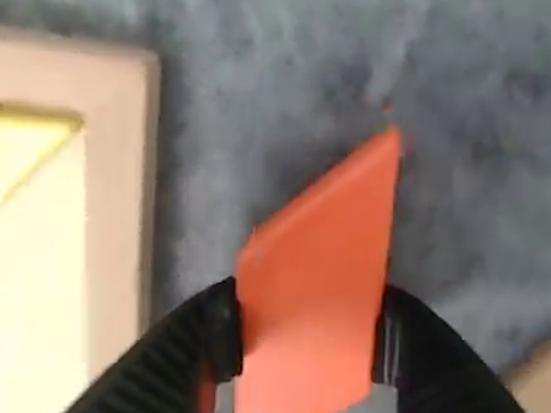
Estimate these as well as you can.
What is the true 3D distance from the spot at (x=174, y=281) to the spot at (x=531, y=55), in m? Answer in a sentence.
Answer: A straight line from the spot at (x=174, y=281) to the spot at (x=531, y=55) would be 0.076 m long.
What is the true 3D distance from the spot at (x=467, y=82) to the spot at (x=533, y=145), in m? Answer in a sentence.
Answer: A straight line from the spot at (x=467, y=82) to the spot at (x=533, y=145) would be 0.016 m long.
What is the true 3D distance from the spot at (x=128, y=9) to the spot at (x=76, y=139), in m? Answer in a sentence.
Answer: A straight line from the spot at (x=128, y=9) to the spot at (x=76, y=139) would be 0.023 m long.
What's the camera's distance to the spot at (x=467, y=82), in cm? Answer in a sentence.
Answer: The spot at (x=467, y=82) has a depth from the camera of 10.3 cm.
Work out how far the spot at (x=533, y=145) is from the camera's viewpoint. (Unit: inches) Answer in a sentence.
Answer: Looking through the camera, the spot at (x=533, y=145) is about 4.2 in away.
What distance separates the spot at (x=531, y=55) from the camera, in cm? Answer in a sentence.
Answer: Looking through the camera, the spot at (x=531, y=55) is about 10.0 cm away.
